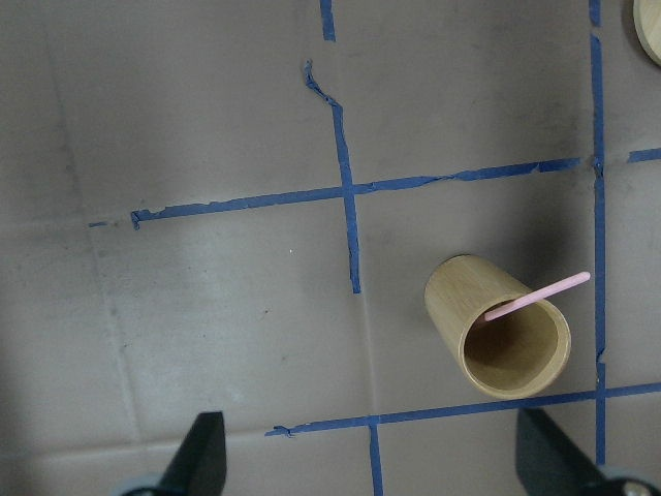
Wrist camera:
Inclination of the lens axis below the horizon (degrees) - 78°
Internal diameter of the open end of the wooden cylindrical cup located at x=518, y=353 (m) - 0.074 metres
